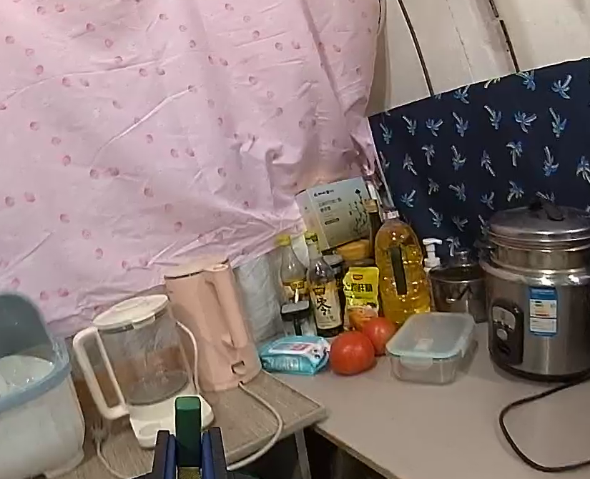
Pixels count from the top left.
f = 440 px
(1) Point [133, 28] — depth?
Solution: 36 in or so.
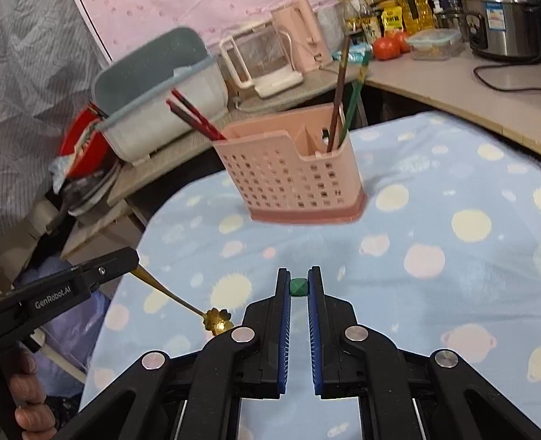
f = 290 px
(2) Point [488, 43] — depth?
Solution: 19 in or so.
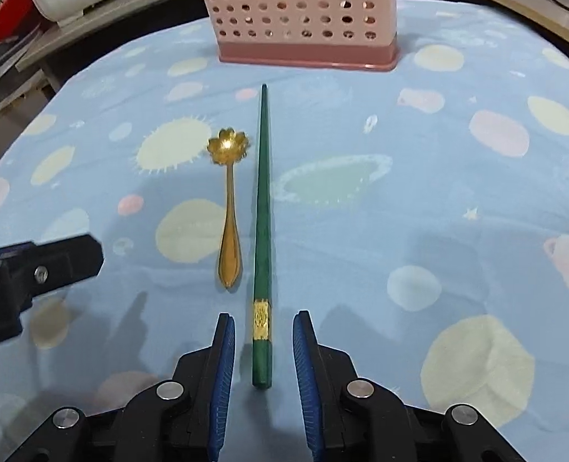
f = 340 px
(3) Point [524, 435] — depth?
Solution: 4 in or so.
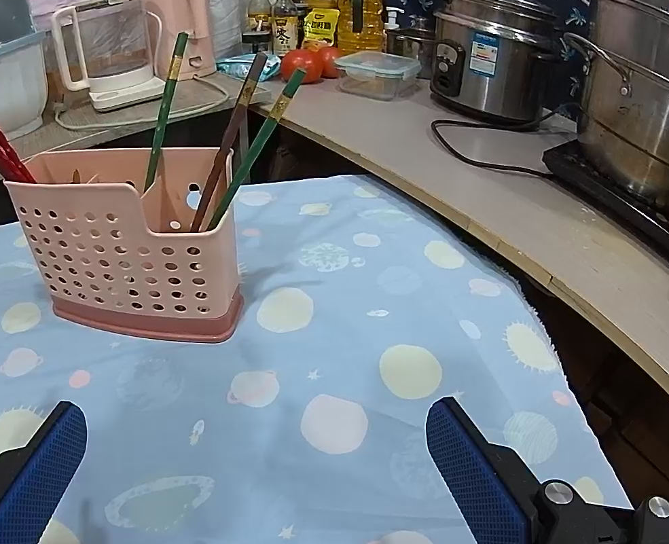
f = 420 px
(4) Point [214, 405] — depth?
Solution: 11 in or so.
